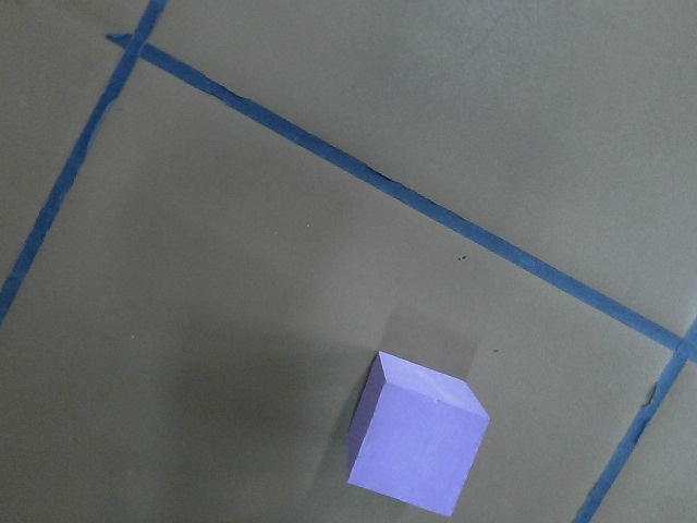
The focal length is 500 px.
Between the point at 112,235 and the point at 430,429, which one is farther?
the point at 112,235

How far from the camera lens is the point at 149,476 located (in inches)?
12.91

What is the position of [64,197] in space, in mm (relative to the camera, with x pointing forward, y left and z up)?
(313, 178, 39)

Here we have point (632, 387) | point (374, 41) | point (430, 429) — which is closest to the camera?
point (430, 429)

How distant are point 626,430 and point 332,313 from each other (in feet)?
0.687

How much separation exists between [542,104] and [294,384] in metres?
0.236

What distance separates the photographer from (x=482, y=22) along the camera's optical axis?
30.8cm

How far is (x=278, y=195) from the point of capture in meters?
0.315

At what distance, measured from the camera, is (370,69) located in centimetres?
31.0

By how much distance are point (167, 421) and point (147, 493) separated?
0.166ft

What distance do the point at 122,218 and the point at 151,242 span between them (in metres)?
0.023

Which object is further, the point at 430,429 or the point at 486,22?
the point at 486,22

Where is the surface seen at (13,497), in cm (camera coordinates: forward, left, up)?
(32.8, 22.0, -15.6)

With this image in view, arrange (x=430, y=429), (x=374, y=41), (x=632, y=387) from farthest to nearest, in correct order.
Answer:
(x=632, y=387) > (x=374, y=41) > (x=430, y=429)

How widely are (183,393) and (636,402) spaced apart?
0.296 meters

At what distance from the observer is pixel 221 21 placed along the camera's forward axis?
306 millimetres

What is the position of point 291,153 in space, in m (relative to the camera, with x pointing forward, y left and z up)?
(0.313, 0.036, 0.066)

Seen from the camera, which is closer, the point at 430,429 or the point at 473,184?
the point at 430,429

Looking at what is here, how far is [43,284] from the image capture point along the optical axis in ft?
1.040

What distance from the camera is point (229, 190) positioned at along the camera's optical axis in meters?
0.314

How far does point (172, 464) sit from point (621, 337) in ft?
0.994

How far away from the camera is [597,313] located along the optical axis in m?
0.325

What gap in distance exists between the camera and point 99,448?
1.069 feet
